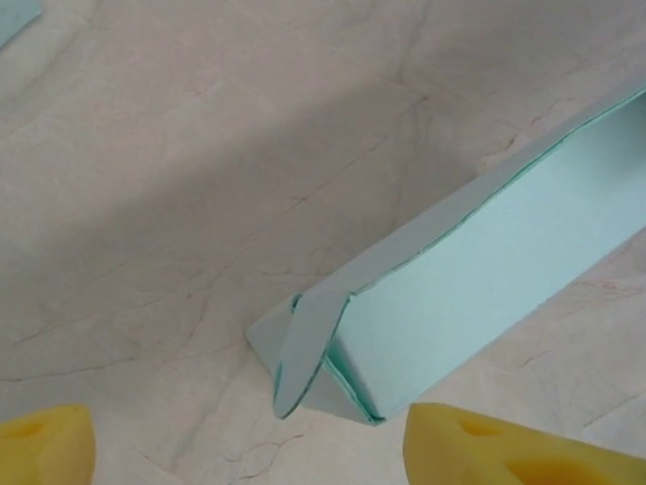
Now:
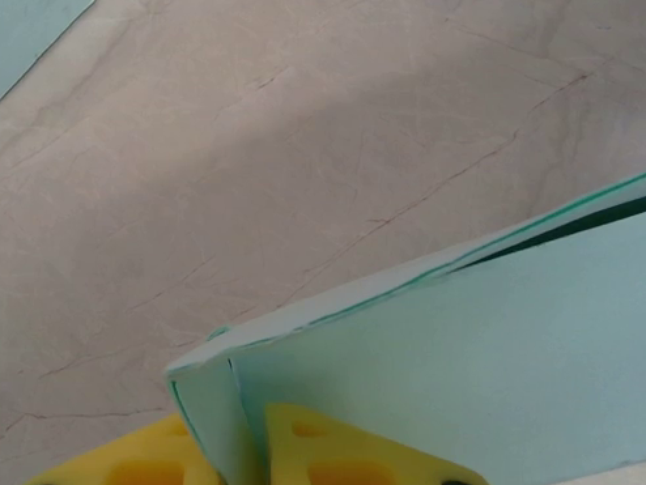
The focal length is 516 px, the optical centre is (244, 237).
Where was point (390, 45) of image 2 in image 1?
[295, 68]
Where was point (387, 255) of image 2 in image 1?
[305, 224]
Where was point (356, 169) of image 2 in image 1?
[277, 160]
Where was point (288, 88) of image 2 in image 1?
[219, 96]
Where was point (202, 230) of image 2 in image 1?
[156, 209]
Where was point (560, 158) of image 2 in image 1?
[416, 153]
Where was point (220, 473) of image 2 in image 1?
on the gripper
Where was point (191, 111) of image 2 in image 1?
[139, 112]
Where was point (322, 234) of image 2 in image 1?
[255, 209]
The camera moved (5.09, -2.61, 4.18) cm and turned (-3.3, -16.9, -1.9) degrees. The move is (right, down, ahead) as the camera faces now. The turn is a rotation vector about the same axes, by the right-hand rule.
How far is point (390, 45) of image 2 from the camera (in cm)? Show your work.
Same point in image 1: (295, 68)
Lens distortion: small
Corrected for the turn = (295, 68) rotated by (3.3, 16.9, 1.9) degrees = (468, 24)
Shift in x = 468 - 390 = 78 px
Pixels from centre = 468 - 244 = 224 px
Depth = (focal length * move right - pixels from centre * move ahead) / shift = (516 * 5.09 - 224 * 4.18) / 78 = (2626.44 - 936.32) / 78 = 1690.12 / 78 = 21.7 cm
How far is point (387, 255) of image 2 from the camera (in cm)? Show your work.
Same point in image 1: (305, 224)
Lens distortion: small
Corrected for the turn = (305, 224) rotated by (3.3, 16.9, 1.9) degrees = (471, 197)
Shift in x = 471 - 387 = 84 px
Pixels from centre = 471 - 244 = 227 px
Depth = (focal length * move right - pixels from centre * move ahead) / shift = (516 * 5.09 - 227 * 4.18) / 84 = (2626.44 - 948.86) / 84 = 1677.58 / 84 = 20.0 cm
